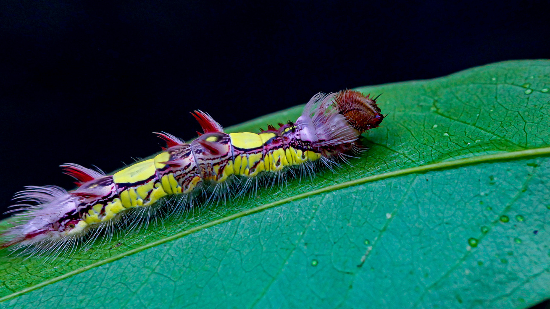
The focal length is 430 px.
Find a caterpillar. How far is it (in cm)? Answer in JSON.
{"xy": [187, 171], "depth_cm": 5.8}
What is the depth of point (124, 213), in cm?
5.8
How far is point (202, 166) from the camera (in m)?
0.058
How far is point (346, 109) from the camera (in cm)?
5.8
